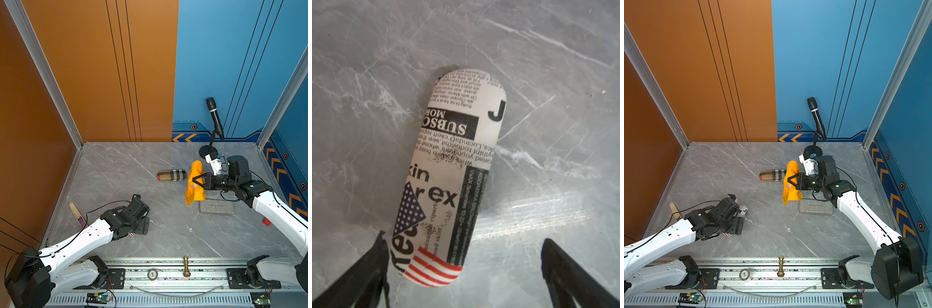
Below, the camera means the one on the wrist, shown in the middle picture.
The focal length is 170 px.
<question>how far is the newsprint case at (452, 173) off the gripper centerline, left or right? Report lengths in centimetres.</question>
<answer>left 1.0 cm</answer>
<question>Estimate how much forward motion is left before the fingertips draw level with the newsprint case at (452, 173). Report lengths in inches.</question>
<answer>1.5 in</answer>
